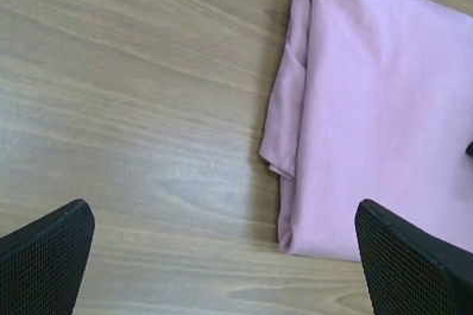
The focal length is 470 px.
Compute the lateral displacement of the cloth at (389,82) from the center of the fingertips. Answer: From here, 12.7 centimetres right.
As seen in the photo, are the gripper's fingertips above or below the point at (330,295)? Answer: The gripper's fingertips appear above the point at (330,295) in the photo.
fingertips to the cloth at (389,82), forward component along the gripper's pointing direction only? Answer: Around 20.5 centimetres forward.
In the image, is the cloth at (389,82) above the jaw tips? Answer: Yes.
